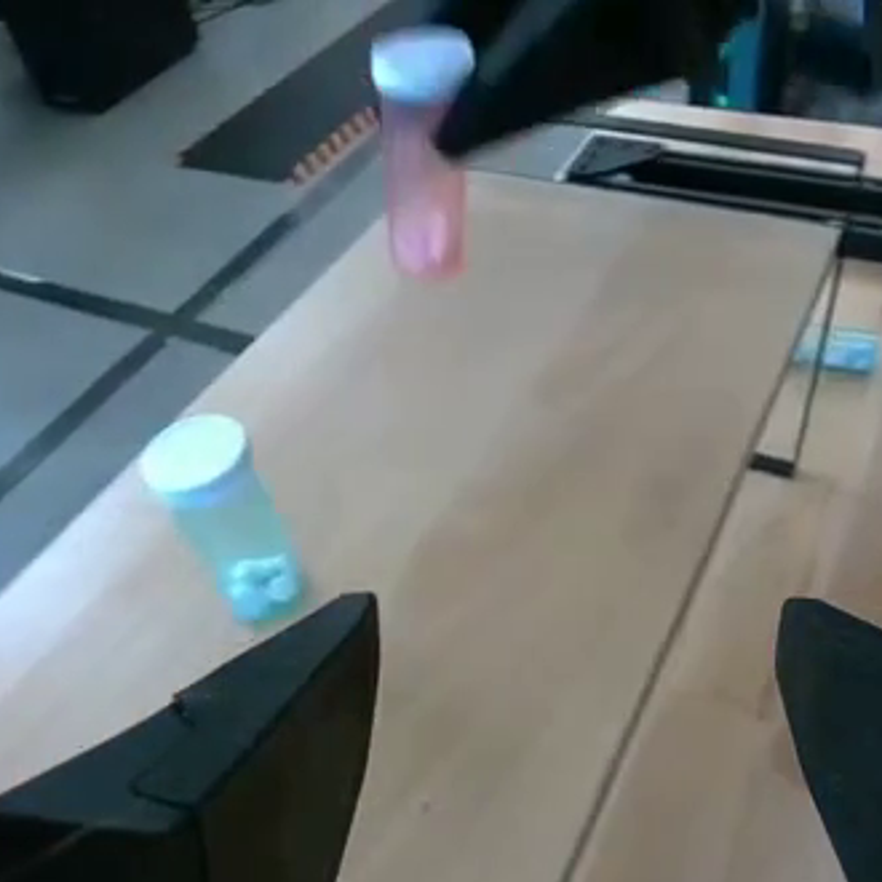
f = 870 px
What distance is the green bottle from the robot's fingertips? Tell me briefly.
Around 14.0 cm to the green bottle.
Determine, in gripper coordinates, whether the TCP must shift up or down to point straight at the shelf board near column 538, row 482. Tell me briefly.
You'd move down.
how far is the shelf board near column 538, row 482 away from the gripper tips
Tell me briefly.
16.9 cm in a straight line.
